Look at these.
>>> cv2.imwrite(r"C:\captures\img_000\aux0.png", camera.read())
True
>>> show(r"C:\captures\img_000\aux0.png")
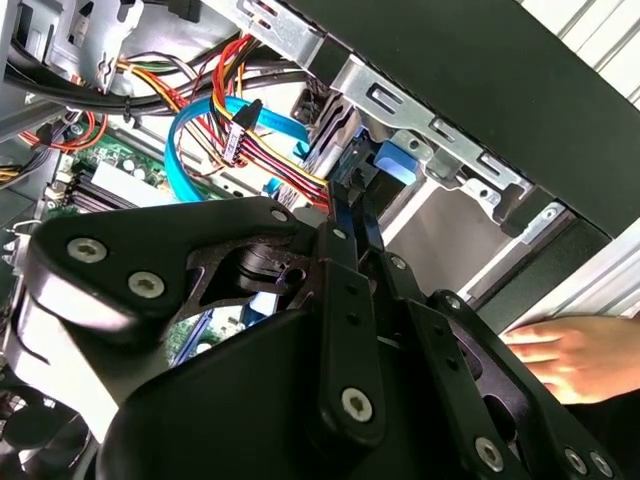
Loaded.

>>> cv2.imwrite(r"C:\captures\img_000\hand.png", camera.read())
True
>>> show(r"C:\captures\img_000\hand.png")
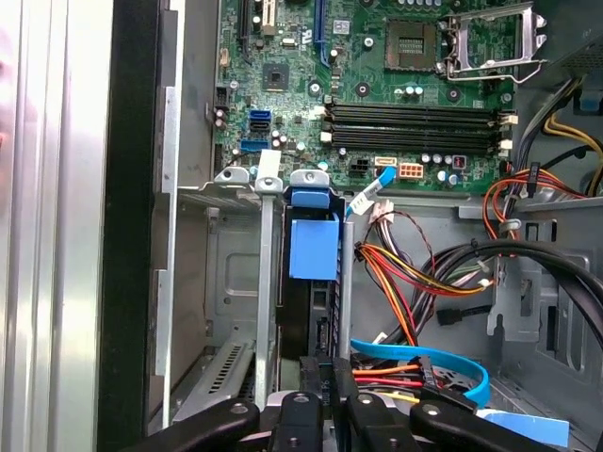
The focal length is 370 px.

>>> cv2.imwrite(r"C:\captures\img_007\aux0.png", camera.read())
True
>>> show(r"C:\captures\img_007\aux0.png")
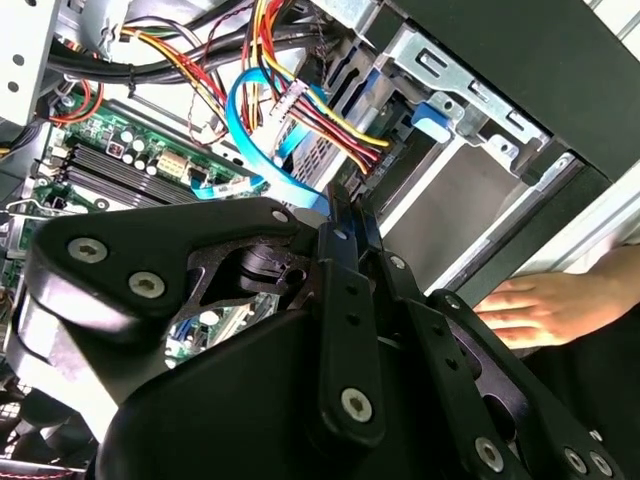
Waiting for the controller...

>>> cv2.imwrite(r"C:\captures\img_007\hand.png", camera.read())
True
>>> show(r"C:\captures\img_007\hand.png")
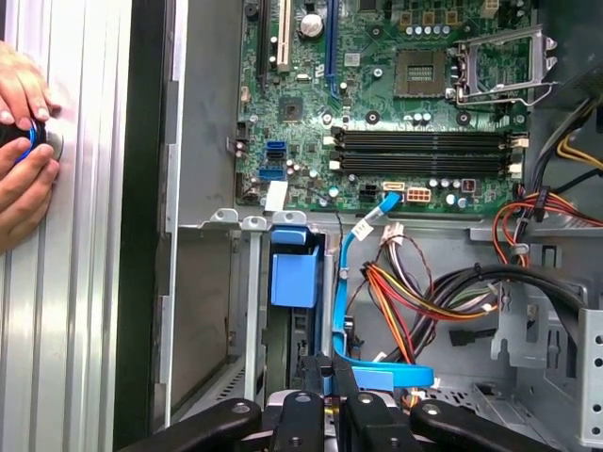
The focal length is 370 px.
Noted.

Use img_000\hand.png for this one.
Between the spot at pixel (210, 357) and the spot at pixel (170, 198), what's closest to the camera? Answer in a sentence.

The spot at pixel (170, 198) is the nearer one.

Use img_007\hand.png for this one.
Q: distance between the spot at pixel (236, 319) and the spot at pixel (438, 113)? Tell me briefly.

Close to 25.8 centimeters.

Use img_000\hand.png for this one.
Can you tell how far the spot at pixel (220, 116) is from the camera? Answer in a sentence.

I'd estimate 29.7 centimeters.

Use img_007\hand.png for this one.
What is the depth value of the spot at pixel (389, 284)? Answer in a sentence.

I'd estimate 26.5 centimeters.

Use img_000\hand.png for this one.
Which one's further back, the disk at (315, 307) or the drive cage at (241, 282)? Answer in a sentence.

The drive cage is further away.

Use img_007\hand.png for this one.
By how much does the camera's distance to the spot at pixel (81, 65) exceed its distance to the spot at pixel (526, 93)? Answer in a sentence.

The spot at pixel (81, 65) sits 9.4 centimeters further back.

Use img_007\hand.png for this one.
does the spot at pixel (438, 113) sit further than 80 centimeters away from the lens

No

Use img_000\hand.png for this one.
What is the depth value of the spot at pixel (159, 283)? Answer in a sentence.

The depth is 15.5 centimeters.

